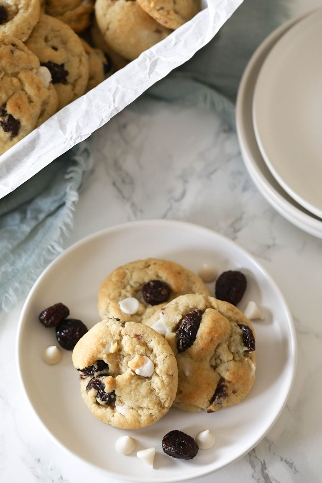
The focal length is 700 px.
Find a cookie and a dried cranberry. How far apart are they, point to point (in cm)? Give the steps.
Cookie: at (208, 351), depth ≈ 35.4 cm
Dried cranberry: at (188, 329), depth ≈ 35.3 cm
Offset in the image plane ≈ 1.5 cm
Depth offset = 35.4 - 35.3 = 0.1 cm
Total distance = √(offset in the image plane² + depth offset²) = √(1.5² + 0.1²) = 1.5 cm
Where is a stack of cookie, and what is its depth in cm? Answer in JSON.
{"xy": [162, 346], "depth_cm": 34.4}
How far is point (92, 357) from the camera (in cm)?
34.8
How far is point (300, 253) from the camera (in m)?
0.423
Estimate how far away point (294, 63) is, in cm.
43.2
